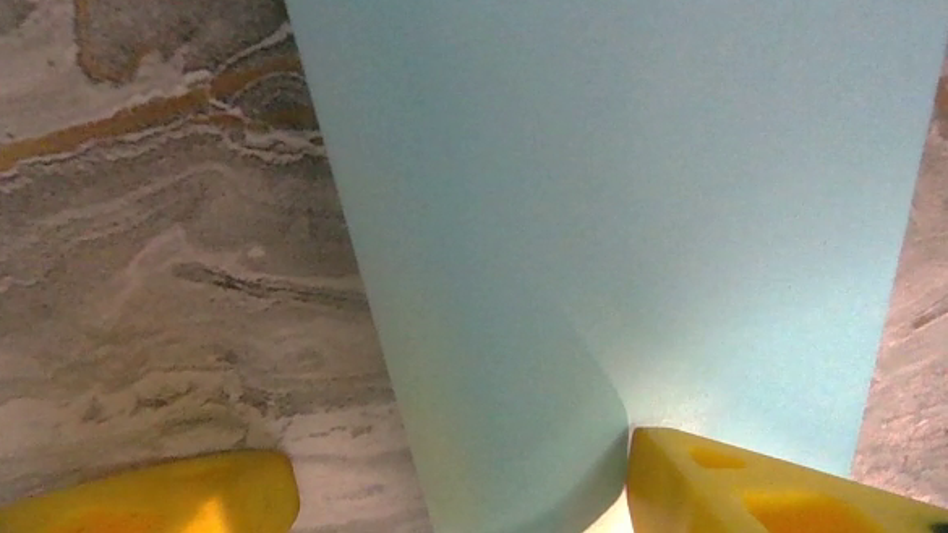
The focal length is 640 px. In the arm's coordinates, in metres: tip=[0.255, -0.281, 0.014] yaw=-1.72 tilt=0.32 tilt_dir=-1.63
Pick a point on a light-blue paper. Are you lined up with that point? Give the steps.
Light-blue paper: pixel (621, 75)
Where the gripper would land: (441, 454)
Gap right in the picture: about 0.023 m
Gap up in the picture: about 0.055 m
Picture right, in the arm's axes = (cos(yaw), sin(yaw)) = (cos(-1.72), sin(-1.72)) = (-0.149, -0.989)
Picture up, in the arm's axes = (-sin(yaw), cos(yaw)) = (0.989, -0.149)
Move = gap right * picture right + gap up * picture up = 0.023 * (-0.149, -0.989) + 0.055 * (0.989, -0.149) = (0.051, -0.031) m
Target = tip + move = (0.255, -0.281) + (0.051, -0.031) = (0.306, -0.312) m
Length of the move = sqrt(0.051^2 + (-0.031)^2) = 0.060 m
Lined up (within 0.02 m)? 0.060 >= 0.02, so no
